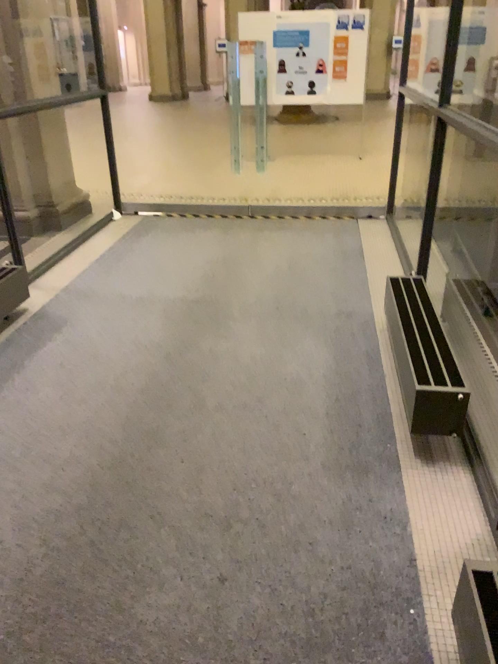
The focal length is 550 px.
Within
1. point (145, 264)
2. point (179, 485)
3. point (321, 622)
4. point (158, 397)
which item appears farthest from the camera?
point (145, 264)

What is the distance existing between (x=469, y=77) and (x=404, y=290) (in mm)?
2351

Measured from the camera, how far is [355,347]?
2947 millimetres

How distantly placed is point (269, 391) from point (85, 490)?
96 cm

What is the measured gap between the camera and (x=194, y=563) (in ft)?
5.71

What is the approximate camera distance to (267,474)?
6.91 feet

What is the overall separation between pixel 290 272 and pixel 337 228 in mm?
1099

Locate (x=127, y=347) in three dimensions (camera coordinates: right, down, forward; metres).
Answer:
(-0.67, 0.13, 3.03)

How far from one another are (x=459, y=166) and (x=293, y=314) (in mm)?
2005

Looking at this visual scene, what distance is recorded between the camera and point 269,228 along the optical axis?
4.92m

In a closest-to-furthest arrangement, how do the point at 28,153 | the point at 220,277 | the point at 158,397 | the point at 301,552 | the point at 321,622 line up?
the point at 321,622 < the point at 301,552 < the point at 158,397 < the point at 220,277 < the point at 28,153

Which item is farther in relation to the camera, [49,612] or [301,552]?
[301,552]

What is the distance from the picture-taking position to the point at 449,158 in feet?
14.2

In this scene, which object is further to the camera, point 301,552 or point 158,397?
point 158,397

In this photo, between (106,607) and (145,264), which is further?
(145,264)

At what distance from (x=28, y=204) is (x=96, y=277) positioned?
1425mm

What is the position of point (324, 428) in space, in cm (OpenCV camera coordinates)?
(33, 44, 235)

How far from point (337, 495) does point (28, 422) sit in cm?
138

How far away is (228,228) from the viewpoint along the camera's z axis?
16.2ft

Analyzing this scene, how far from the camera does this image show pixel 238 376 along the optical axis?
2744 mm

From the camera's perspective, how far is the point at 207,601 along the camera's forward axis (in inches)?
63.7

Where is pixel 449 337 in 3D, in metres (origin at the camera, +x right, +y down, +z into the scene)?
(0.90, 0.06, 2.46)

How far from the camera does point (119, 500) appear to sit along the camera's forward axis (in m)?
1.98
